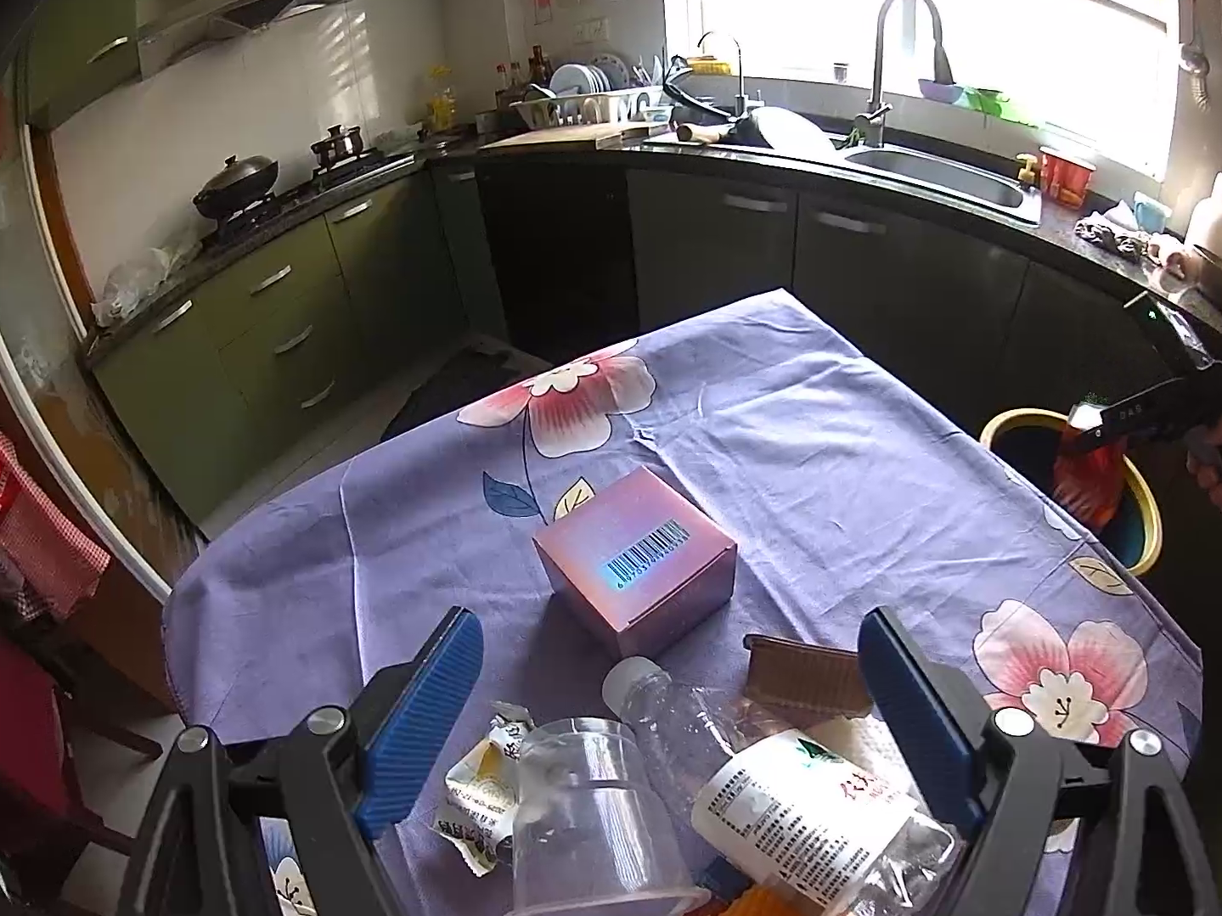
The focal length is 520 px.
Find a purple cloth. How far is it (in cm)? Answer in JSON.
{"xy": [850, 497], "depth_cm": 34.4}
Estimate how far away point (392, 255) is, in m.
1.413
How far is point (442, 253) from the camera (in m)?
1.557
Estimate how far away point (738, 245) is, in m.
0.923
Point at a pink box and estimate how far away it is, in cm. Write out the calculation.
Location: (638, 563)
Edges: (592, 499), (691, 626)
Size in the image = sqrt((691 - 592)**2 + (626 - 499)**2) = 161 px
Real size ~ 8.5 cm
Depth = focal length * real size / size in the image = 520 * 8.5 / 161 = 27.5 cm
